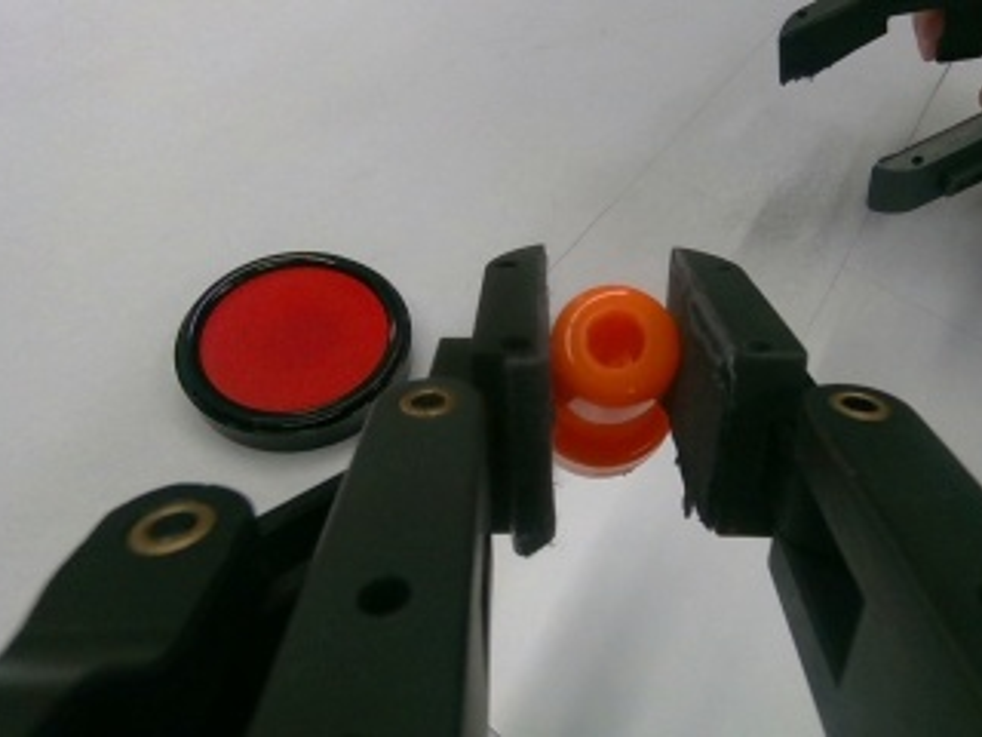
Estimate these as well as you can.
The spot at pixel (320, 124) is zero inches above the table.
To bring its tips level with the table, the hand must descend four inches.
